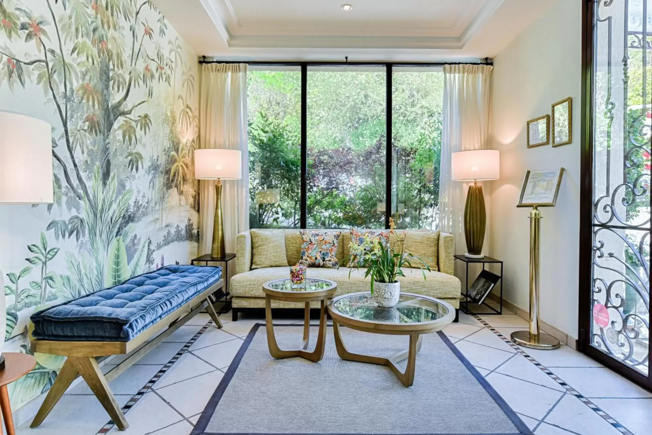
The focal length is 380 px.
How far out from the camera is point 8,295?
193 centimetres

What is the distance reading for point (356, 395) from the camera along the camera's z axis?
2258 millimetres

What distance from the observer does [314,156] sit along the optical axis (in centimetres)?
476

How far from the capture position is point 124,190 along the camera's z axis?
2.99 m

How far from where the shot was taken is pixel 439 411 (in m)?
2.10

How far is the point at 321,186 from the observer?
4763 mm

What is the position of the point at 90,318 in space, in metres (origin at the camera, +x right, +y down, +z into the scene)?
(-1.19, 0.51, 1.96)

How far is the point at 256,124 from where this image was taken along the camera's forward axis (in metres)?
4.75

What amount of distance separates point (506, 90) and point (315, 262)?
287 cm

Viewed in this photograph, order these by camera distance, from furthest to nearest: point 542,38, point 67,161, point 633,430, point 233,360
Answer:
point 542,38, point 233,360, point 67,161, point 633,430

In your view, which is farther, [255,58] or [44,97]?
[255,58]

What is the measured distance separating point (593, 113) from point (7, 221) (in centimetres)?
380

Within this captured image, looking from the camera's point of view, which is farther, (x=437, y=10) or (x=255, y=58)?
(x=255, y=58)

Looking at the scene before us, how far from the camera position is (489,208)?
4687 mm

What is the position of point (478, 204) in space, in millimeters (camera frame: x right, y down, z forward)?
(1719, -143, 4307)

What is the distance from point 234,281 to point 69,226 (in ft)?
5.23

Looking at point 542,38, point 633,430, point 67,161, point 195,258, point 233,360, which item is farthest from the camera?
point 195,258

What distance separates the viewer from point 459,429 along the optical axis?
6.35ft

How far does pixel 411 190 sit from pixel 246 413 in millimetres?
3350

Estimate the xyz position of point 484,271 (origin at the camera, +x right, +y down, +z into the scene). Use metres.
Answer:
(1.75, 0.59, 4.24)

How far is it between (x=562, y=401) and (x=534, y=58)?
3.04 meters

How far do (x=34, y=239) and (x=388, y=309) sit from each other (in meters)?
2.10

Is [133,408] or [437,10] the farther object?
[437,10]
